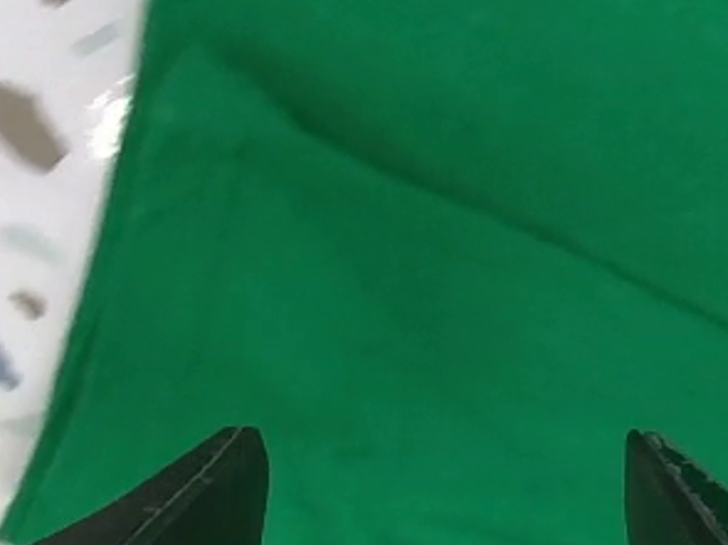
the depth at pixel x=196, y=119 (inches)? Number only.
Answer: 8.4
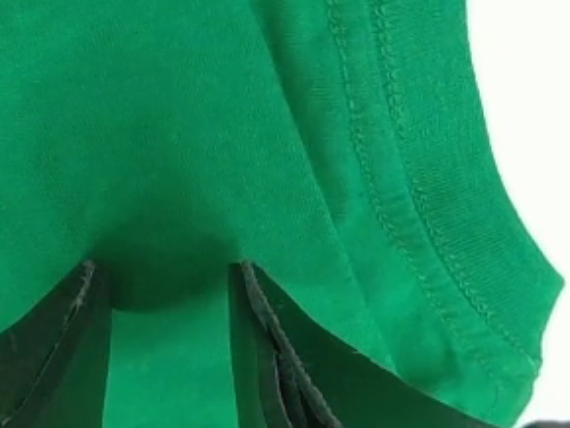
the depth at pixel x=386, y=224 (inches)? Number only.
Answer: 6.4
